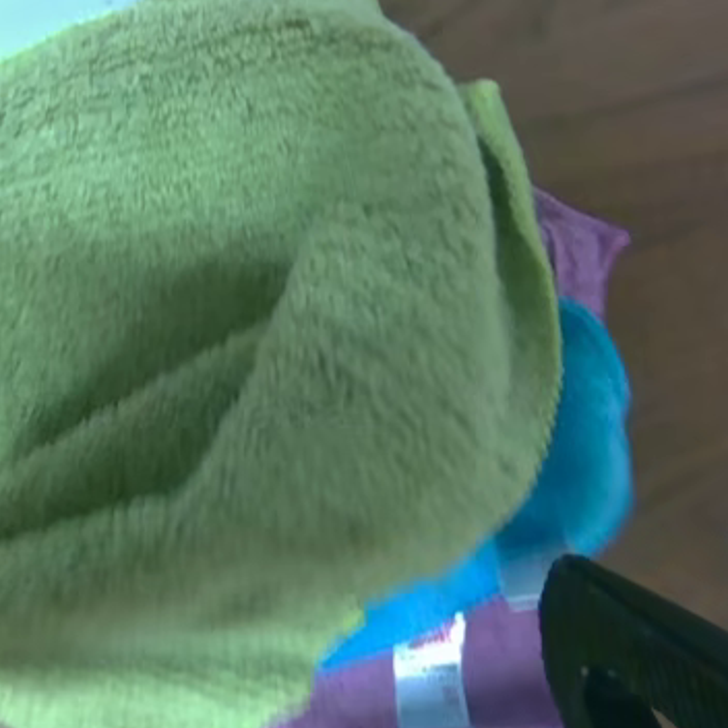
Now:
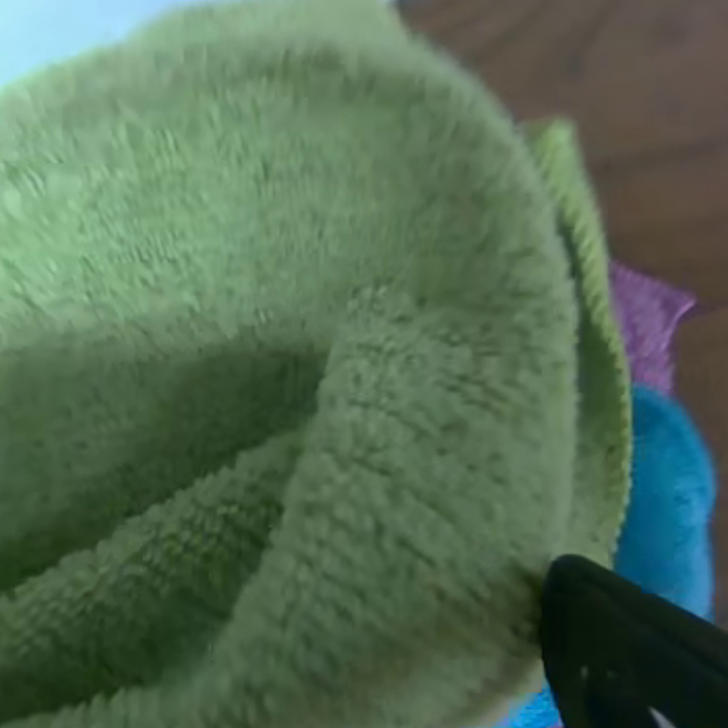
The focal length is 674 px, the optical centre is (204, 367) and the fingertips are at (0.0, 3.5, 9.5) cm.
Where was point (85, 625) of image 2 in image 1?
[110, 462]
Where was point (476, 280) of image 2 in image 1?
[409, 188]
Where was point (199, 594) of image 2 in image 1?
[195, 434]
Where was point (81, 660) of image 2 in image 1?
[106, 488]
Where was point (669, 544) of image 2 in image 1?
[590, 436]
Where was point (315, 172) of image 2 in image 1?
[289, 112]
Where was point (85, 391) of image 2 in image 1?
[107, 291]
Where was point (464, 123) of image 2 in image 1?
[403, 68]
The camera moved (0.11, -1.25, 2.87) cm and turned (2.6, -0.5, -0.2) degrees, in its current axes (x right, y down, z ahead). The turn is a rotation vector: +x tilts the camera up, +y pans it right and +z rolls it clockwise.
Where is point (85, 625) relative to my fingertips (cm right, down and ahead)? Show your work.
Same point in image 1: (110, 462)
Lens distortion: small
Without the rotation = (110, 462) rotated by (-2.6, 0.5, 0.2) degrees = (115, 493)
Parallax in y = 493 - 625 = -132 px
Pixels from centre = 493 - 367 = 126 px
Depth = (focal length × move down - pixels from centre × move ahead) / parallax = (674 × (-1.25) - 126 × 2.87) / (-132) = (-842.5 - 361.62) / (-132) = -1204.12 / (-132) = 9.1 cm
Right of the camera = (x - centre x) × depth / focal length = (85 - 204) × 9.1 / 674 = -1.6 cm
Down from the camera = (y - centre y) × depth / focal length = (625 - 367) × 9.1 / 674 = 3.5 cm
From the fingertips = (right, down, depth) - fingertips = (-1.6, 3.5, 9.1) - (0.0, 3.5, 9.5) = (-1.6, 0.0, -0.4) cm
Between the fingers? yes
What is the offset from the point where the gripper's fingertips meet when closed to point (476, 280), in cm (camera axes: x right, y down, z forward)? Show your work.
Same point in image 1: (409, 188)
Lens distortion: small
Without the rotation = (409, 188) rotated by (-2.6, 0.5, 0.2) degrees = (414, 221)
Parallax in x = 414 - 476 = -62 px
Pixels from centre = 414 - 204 = 210 px
Depth = (focal length × move right - pixels from centre × move ahead) / parallax = (674 × 0.11 - 210 × 2.87) / (-62) = (74.14 - 602.7) / (-62) = -528.56 / (-62) = 8.5 cm
Right of the camera = (x - centre x) × depth / focal length = (476 - 204) × 8.5 / 674 = 3.4 cm
Down from the camera = (y - centre y) × depth / focal length = (280 - 367) × 8.5 / 674 = -1.1 cm
From the fingertips = (right, down, depth) - fingertips = (3.4, -1.1, 8.5) - (0.0, 3.5, 9.5) = (3.4, -4.6, -1.0) cm
Between the fingers? no
